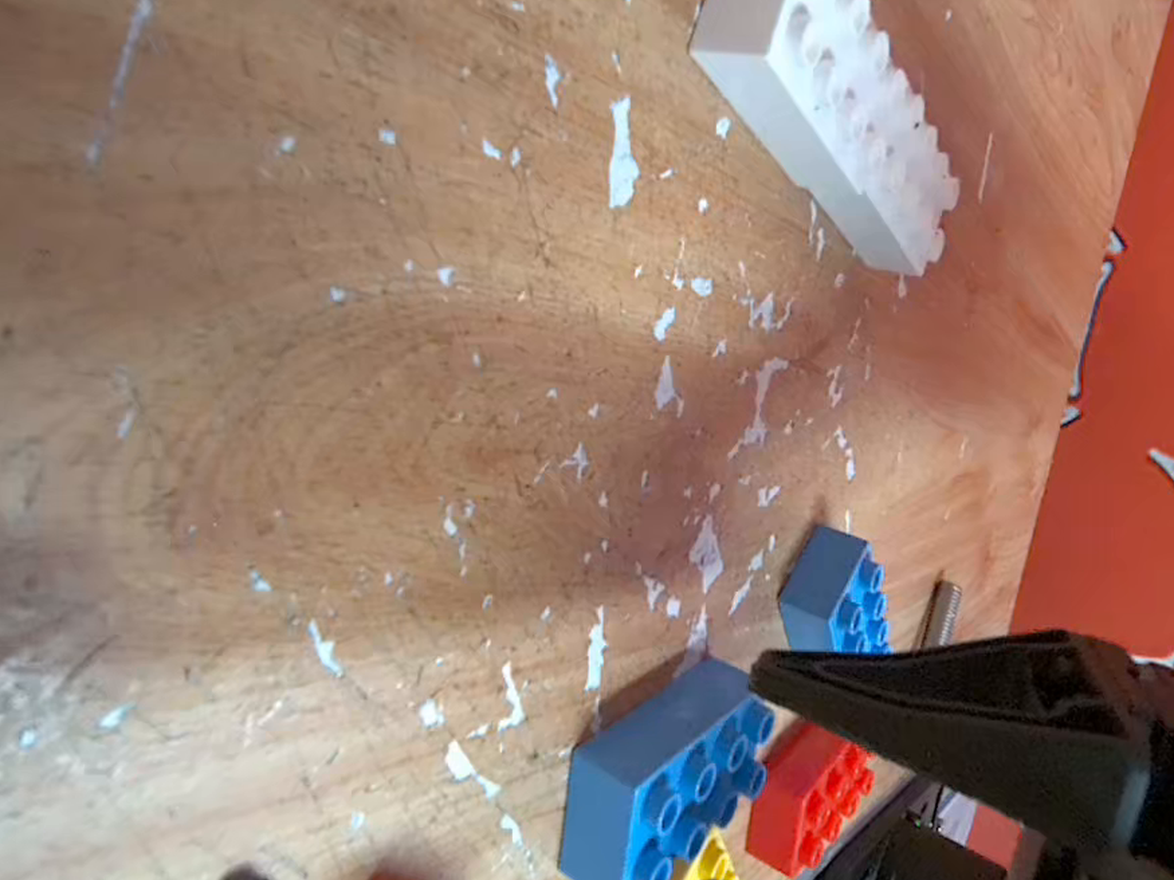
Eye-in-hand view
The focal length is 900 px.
[request] Please identify which of the white lego brick seen at <789, 42> and the blue brick seen at <663, 774> is nearest the camera.
[reply] the white lego brick
[request] In the actual world, the white lego brick seen at <789, 42> is how far from the blue brick seen at <663, 774> in millimeters?
[reply] around 153 mm
[request] longest dimension the blue brick seen at <663, 774>
Report lengths in millimeters.
[reply] around 62 mm
